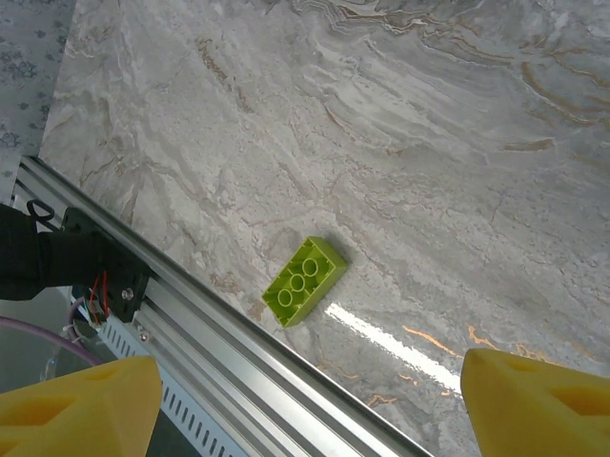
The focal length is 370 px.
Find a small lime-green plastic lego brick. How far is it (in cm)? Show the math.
Pixel: (316, 267)
Edges: (274, 314), (332, 248)
Apparent span = √((332 - 274)² + (314 - 248)²) = 88 px
True span ≈ 6.7 cm
Distance = focal length × true span / apparent span = 370 × 6.7 / 88 = 28.2 cm
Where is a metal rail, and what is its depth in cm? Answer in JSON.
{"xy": [272, 402], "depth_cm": 30.5}
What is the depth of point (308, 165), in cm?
29.7
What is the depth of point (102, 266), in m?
0.431
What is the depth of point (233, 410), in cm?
32.7
